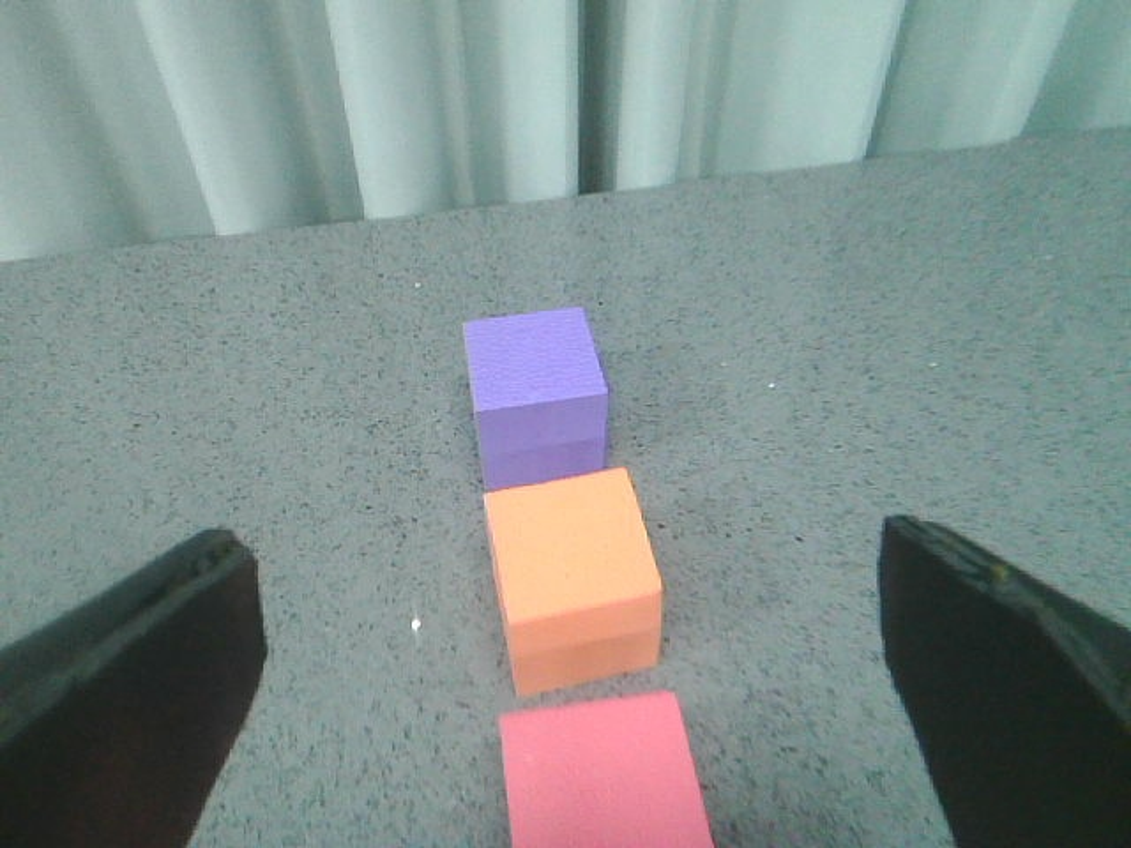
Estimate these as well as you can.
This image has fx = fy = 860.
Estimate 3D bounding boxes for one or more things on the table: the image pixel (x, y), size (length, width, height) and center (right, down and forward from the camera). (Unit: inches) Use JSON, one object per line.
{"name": "orange cube", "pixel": [578, 585], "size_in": [2.4, 2.3, 2.5], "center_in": [0.1, 2.6, 13.9]}

